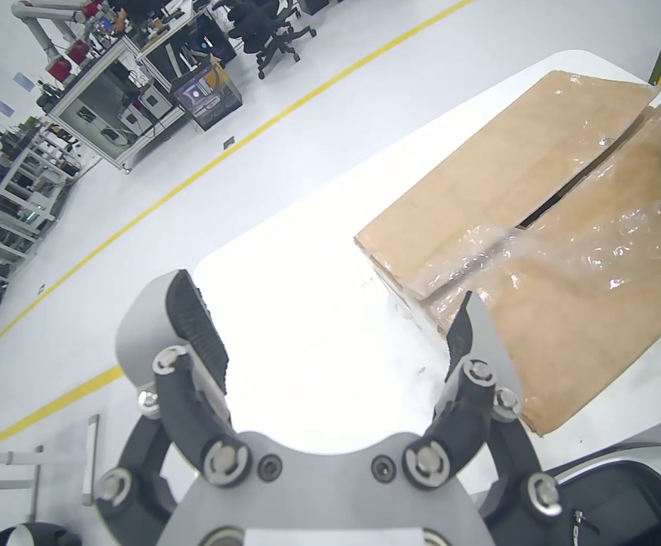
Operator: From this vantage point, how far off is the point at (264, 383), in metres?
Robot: The camera is 0.457 m from the point at (264, 383).
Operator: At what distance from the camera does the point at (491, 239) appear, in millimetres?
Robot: 240 mm.
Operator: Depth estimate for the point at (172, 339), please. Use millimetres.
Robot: It's 81 mm away.
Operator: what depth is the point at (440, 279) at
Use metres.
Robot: That's 0.240 m.
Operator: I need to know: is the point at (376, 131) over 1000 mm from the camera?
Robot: yes
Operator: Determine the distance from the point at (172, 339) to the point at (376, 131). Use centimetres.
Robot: The distance is about 174.9 cm.
